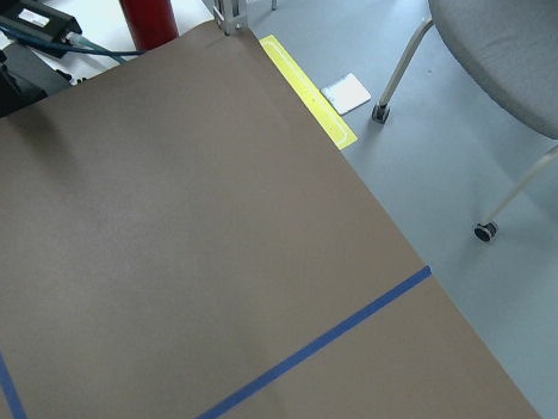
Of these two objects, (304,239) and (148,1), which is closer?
(304,239)

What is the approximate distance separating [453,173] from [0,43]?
3.784ft

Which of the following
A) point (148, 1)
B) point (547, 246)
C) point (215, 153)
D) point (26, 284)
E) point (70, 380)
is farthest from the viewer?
point (547, 246)

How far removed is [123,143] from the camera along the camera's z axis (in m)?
0.618

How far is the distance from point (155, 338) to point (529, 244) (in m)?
1.186

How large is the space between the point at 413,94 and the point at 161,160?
3.876 feet

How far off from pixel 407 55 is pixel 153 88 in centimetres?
91.9

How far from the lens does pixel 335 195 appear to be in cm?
58.8

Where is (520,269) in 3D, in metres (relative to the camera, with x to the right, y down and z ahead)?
(0.625, 0.155, 1.402)

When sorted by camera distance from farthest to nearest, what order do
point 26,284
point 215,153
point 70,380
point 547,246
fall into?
point 547,246, point 215,153, point 26,284, point 70,380

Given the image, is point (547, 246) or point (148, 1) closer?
point (148, 1)

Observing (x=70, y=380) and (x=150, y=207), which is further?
(x=150, y=207)

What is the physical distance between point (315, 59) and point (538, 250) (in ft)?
2.813

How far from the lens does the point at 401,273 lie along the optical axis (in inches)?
21.75

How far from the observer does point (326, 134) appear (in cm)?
61.7

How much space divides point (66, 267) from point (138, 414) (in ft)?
0.531

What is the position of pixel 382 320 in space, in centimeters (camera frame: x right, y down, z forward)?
(10.0, 10.8, 53.5)

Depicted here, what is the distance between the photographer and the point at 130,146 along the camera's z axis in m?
0.617

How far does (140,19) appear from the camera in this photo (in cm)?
68.7

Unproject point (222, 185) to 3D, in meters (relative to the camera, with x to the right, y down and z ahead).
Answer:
(-0.061, -0.026, 0.596)

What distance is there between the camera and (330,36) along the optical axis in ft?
5.705

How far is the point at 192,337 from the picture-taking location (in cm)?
53.3

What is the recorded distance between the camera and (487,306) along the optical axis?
4.484 ft
